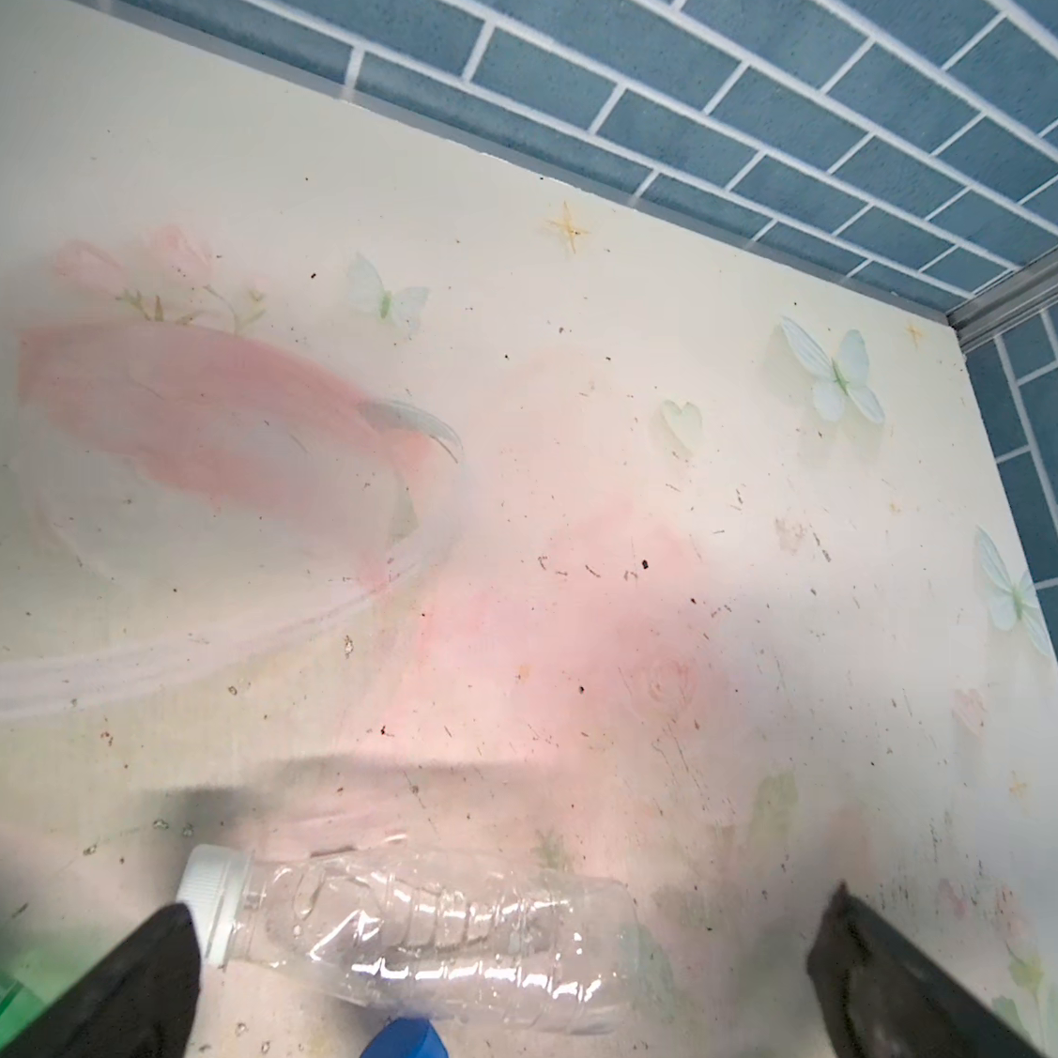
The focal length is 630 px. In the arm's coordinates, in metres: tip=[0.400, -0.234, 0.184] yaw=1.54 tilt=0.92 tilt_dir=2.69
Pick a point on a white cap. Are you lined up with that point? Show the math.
White cap: at (212, 882)
Spot straight below the gripper: (280, 858)
Offset right in the picture ≈ -0.026 m
Offset up in the picture ≈ -0.004 m
Picture right, in the arm's axes = (cos(yaw), sin(yaw)) = (cos(1.54), sin(1.54)) = (0.031, 1.000)
Picture up, in the arm's axes = (-sin(yaw), cos(yaw)) = (-1.000, 0.031)
Move = offset right * picture right + offset up * picture up = -0.026 * (0.031, 1.000) + (-0.004) * (-1.000, 0.031) = (0.003, -0.026) m
Goal = tip + move = (0.400, -0.234) + (0.003, -0.026) = (0.403, -0.260) m
Distance to move = sqrt(0.003^2 + (-0.026)^2) = 0.026 m
Lined up (within 0.02 m)? 0.026 >= 0.02, so no
